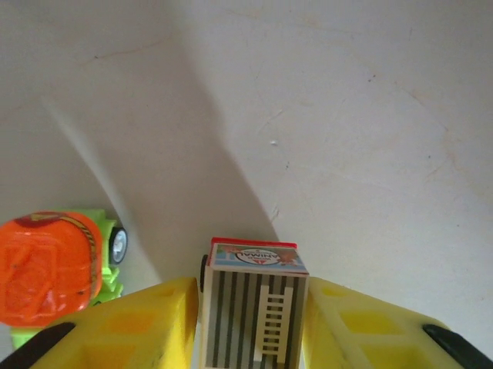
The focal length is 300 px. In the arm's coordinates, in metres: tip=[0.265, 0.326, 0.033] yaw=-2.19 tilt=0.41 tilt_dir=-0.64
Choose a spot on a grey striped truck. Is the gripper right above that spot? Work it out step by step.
Grey striped truck: pixel (254, 296)
Where the gripper would land: (249, 292)
Error right in the image ≈ 0.001 m
Error up in the image ≈ 0.006 m
Image right, in the arm's axes = (cos(yaw), sin(yaw)) = (cos(-2.19), sin(-2.19)) = (-0.580, -0.814)
Image up, in the arm's axes = (-sin(yaw), cos(yaw)) = (0.814, -0.580)
Move = error right · image right + error up · image up = 0.001 · (-0.580, -0.814) + 0.006 · (0.814, -0.580) = (0.004, -0.004) m
Target = tip + move = (0.265, 0.326) + (0.004, -0.004) = (0.269, 0.322) m
Distance to move = √(0.004² + (-0.004)²) = 0.006 m
Lined up (within 0.02 m)? 0.006 < 0.02, so yes
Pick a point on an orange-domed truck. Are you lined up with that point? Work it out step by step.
Orange-domed truck: pixel (50, 269)
Where the gripper would land: (249, 292)
Error right in the image ≈ -0.051 m
Error up in the image ≈ 0.013 m
Image right, in the arm's axes = (cos(yaw), sin(yaw)) = (cos(-2.19), sin(-2.19)) = (-0.580, -0.814)
Image up, in the arm's axes = (-sin(yaw), cos(yaw)) = (0.814, -0.580)
Move = error right · image right + error up · image up = -0.051 · (-0.580, -0.814) + 0.013 · (0.814, -0.580) = (0.040, 0.034) m
Target = tip + move = (0.265, 0.326) + (0.040, 0.034) = (0.305, 0.360) m
Distance to move = √(0.040² + 0.034²) = 0.052 m
Lined up (within 0.02 m)? 0.052 ≥ 0.02, so no
